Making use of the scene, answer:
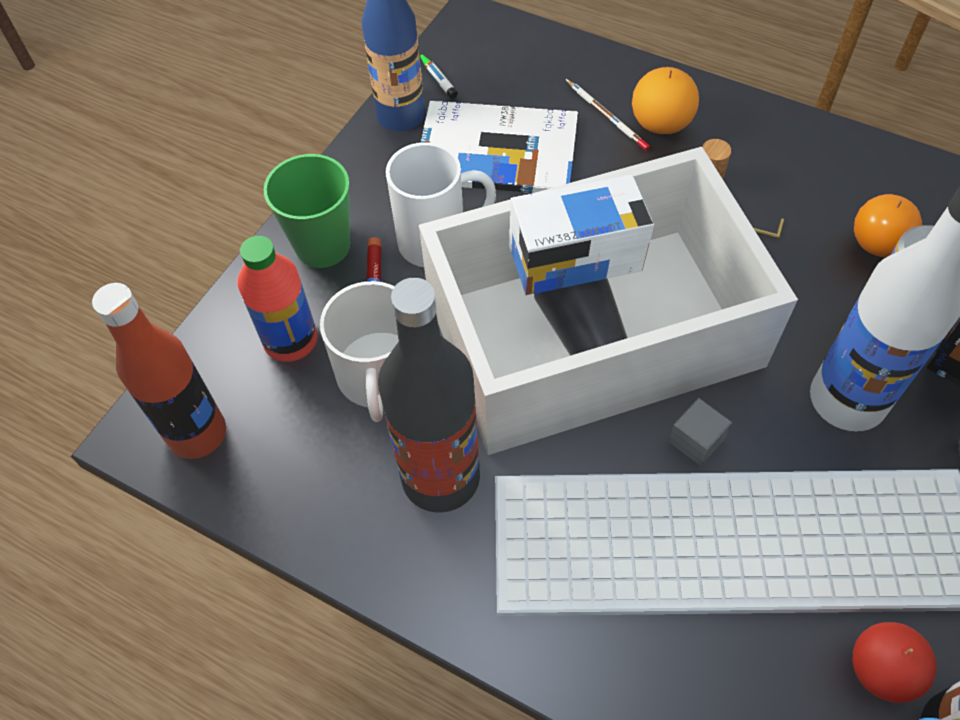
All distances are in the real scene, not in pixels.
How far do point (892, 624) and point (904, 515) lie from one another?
4.79 inches

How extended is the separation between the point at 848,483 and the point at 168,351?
0.622 meters

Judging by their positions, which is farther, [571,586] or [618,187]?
[618,187]

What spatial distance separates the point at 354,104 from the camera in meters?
2.048

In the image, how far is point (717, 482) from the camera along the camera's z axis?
34.26 inches

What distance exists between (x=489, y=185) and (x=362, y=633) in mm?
792

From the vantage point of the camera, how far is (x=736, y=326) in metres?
0.854

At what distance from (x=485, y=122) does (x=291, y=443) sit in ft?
1.516

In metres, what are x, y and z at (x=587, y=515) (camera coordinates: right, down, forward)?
(0.099, 0.143, 0.860)

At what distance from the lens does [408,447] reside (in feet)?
2.523

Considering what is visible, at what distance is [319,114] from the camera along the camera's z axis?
2035 millimetres

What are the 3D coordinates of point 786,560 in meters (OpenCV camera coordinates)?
(0.272, 0.178, 0.830)

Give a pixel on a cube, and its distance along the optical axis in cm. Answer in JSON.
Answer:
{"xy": [699, 431], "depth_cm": 87.3}

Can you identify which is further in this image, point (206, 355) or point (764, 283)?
point (206, 355)

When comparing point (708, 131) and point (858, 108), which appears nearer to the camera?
point (708, 131)

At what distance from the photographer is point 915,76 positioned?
6.715 ft

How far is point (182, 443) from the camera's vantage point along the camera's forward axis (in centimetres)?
88.7

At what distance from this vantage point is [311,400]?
3.104 feet
